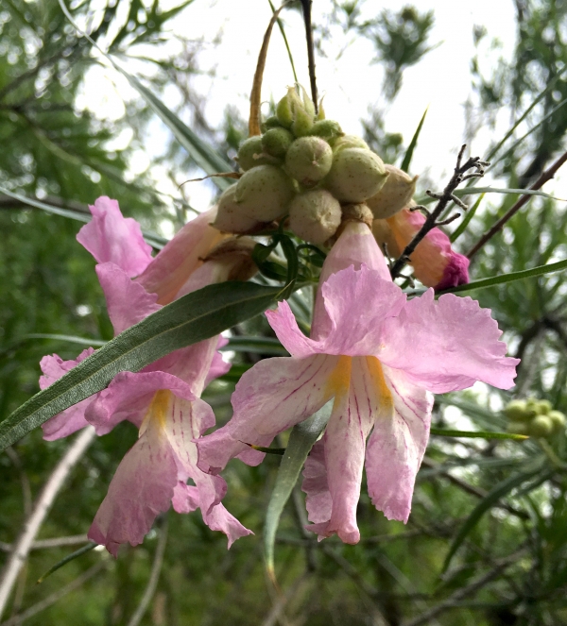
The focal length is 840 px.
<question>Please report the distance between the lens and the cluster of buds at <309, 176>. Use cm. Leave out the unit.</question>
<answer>12.9</answer>
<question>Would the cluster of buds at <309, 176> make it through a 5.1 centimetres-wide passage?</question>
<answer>yes</answer>
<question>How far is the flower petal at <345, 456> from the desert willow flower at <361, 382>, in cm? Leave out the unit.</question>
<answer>1.3</answer>
